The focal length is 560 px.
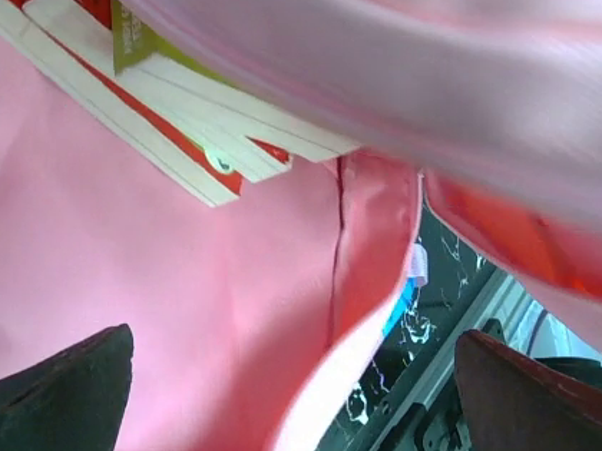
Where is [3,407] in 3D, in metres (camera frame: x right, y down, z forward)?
(-0.047, 0.029, 0.086)

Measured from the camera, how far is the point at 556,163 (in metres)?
0.121

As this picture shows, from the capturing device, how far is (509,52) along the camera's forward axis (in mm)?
115

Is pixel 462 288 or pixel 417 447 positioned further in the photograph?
pixel 462 288

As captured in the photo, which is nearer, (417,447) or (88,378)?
(88,378)

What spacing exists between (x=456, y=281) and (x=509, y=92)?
472 mm

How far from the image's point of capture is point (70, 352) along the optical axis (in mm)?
117

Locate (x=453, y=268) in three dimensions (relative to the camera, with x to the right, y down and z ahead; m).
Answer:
(0.155, 0.044, 0.566)

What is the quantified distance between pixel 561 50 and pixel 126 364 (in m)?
0.123

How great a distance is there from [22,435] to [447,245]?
509mm

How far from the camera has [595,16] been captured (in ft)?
0.367

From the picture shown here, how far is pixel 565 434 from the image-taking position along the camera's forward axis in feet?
0.283

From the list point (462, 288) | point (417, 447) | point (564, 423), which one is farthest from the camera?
point (462, 288)

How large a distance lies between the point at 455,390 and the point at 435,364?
3.4 cm

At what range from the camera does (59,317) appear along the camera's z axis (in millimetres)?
204

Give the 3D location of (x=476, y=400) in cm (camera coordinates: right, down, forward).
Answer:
(4.1, 4.1, 12.9)

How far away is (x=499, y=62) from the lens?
0.380 ft

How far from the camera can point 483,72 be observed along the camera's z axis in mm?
117

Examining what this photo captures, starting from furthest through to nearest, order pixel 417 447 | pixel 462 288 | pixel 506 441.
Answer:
pixel 462 288, pixel 417 447, pixel 506 441

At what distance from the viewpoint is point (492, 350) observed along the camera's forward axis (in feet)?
0.400

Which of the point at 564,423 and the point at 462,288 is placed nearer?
the point at 564,423
